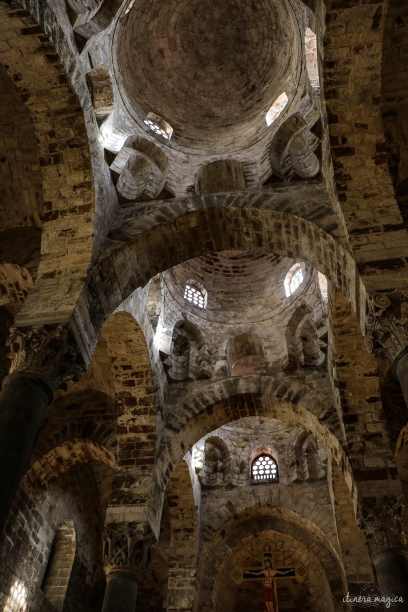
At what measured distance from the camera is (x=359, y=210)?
6793mm

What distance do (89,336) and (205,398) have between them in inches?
160

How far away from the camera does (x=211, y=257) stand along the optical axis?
46.8ft

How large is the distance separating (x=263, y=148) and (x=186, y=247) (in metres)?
2.84

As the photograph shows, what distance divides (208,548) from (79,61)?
33.0 feet

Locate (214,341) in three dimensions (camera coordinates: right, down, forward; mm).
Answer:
(238, 785, 11539)

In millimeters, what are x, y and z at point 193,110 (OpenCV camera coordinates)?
(-248, -4781, 12766)

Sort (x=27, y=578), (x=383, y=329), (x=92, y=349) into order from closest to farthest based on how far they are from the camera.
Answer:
(x=383, y=329) → (x=92, y=349) → (x=27, y=578)

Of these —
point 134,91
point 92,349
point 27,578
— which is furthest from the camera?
point 134,91

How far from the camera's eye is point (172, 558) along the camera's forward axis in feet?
36.8

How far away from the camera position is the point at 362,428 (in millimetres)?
8523

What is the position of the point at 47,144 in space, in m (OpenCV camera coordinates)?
(-2.22, -2.29, 7.40)

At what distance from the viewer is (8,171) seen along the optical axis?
8555 millimetres

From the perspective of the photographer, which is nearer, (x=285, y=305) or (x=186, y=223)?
(x=186, y=223)

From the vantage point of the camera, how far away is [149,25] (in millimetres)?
12414

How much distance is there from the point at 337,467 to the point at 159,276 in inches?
213

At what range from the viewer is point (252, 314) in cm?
1235

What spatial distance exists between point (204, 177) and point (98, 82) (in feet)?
8.18

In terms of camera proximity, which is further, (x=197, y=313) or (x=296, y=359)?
(x=197, y=313)

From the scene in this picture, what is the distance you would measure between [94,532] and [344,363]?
7.60 meters

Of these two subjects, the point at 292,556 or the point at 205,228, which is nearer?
the point at 205,228

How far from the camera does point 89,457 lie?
10.8 meters

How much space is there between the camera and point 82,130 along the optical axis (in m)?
7.44
